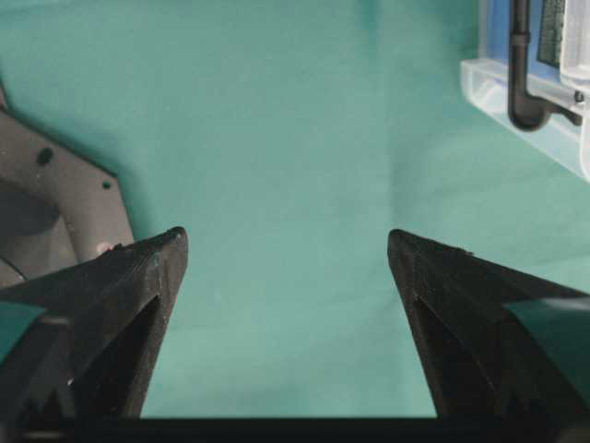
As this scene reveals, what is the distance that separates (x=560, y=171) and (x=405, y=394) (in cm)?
22.3

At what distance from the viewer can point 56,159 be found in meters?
0.37

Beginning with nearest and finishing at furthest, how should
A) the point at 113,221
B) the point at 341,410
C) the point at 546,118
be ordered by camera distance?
the point at 546,118 < the point at 113,221 < the point at 341,410

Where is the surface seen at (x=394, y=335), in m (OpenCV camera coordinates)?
(0.088, 0.096, 0.475)

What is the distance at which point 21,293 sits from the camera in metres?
0.11

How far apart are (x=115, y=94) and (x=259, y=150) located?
98mm

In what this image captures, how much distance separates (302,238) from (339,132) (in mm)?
82

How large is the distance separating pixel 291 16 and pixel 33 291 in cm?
29.3

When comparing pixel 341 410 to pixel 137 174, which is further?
pixel 341 410

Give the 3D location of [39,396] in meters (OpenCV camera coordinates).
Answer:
(-0.037, 0.027, 0.087)

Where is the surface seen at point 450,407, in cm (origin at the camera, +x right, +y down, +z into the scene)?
(3.5, 4.0, 12.4)

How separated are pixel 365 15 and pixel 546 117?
5.19 inches

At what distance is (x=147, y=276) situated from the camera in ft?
0.43

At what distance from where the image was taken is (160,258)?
139mm

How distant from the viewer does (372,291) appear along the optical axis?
454 mm

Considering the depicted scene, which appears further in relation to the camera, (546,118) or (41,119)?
(41,119)

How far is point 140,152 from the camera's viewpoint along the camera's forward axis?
384 mm

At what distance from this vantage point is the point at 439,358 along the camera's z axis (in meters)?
0.13

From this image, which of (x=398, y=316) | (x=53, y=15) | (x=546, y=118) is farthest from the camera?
(x=398, y=316)

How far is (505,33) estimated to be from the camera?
362mm

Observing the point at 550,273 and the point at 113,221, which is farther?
the point at 550,273

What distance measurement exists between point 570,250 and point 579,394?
41.6 cm

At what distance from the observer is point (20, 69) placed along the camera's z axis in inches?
13.89
